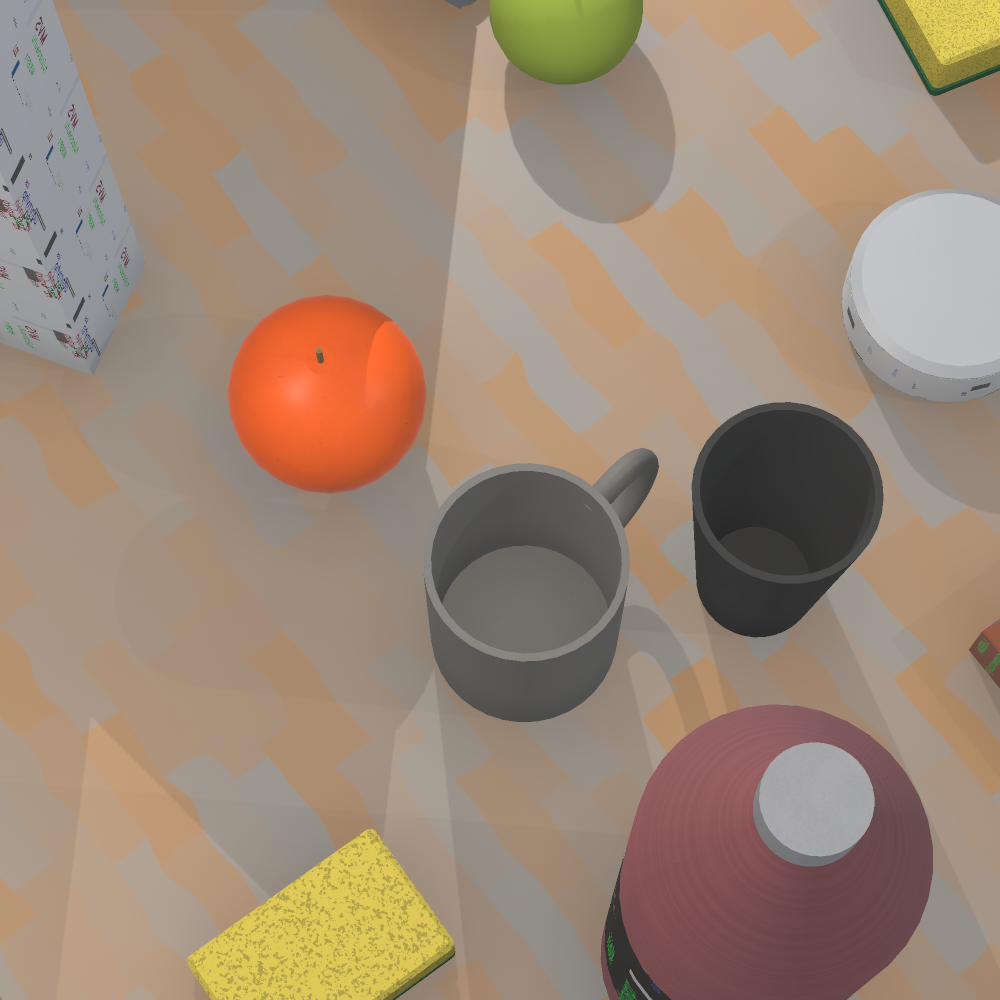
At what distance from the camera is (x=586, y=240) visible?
997mm

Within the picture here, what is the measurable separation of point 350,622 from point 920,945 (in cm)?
25.8

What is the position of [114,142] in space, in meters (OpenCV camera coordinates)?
(-0.167, -0.155, 1.012)

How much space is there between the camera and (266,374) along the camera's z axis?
2.969 feet

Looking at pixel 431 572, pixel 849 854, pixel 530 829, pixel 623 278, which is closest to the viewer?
pixel 849 854

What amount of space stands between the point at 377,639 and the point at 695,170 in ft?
0.816

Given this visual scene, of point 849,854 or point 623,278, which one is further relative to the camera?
point 623,278

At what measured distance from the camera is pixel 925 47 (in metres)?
1.001

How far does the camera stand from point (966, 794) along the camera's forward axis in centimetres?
92.1

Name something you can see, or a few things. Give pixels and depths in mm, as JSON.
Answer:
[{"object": "cup", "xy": [779, 514], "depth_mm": 937}, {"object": "mug", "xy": [532, 583], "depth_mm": 945}]

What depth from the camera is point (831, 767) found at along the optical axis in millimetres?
609

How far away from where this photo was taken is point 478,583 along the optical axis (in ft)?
3.100

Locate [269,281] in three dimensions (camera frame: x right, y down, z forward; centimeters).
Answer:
(-9.8, -9.3, 99.2)

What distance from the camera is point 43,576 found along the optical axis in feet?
3.118

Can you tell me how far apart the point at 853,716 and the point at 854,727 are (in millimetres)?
244

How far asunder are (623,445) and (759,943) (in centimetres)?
35.1

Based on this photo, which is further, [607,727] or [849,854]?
[607,727]

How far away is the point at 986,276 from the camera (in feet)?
3.129
